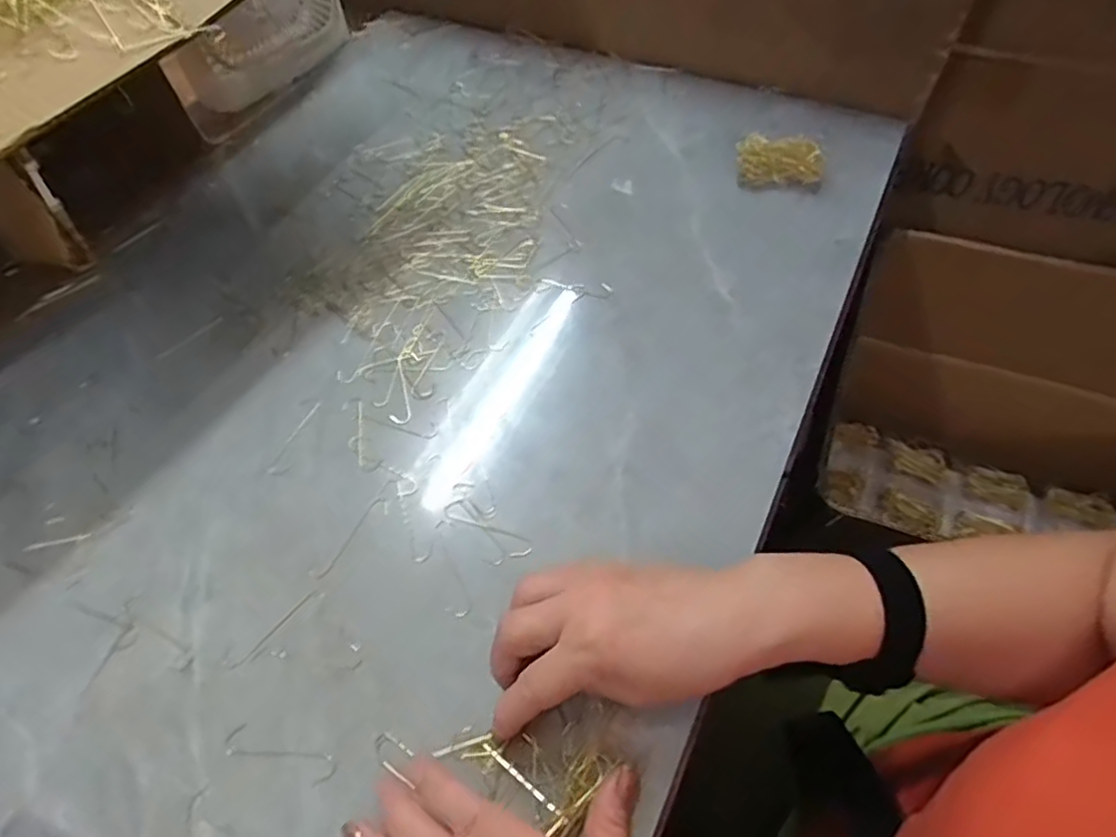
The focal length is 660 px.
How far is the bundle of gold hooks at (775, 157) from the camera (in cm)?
57.8
